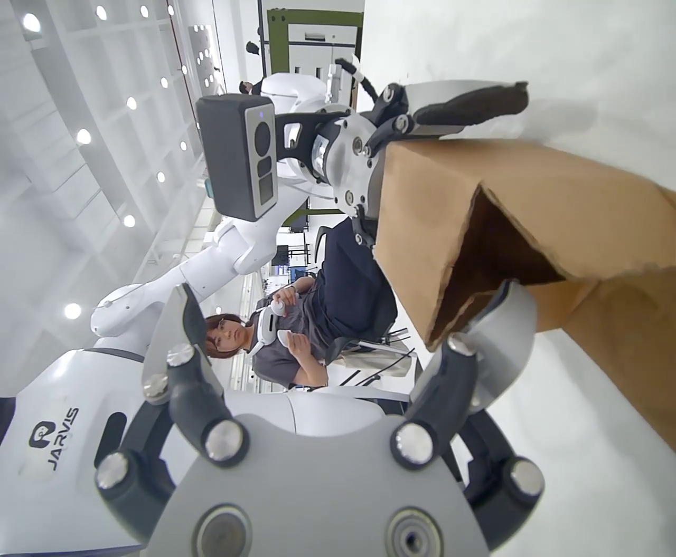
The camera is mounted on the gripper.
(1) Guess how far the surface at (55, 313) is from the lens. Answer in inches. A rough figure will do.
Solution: 138
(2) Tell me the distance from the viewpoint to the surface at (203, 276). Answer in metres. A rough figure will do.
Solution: 0.51
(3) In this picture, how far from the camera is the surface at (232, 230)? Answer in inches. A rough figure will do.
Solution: 20
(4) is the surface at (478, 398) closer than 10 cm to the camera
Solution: Yes
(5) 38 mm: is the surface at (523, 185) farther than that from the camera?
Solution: Yes
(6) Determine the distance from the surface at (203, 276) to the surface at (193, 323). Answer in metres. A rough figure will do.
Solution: 0.46
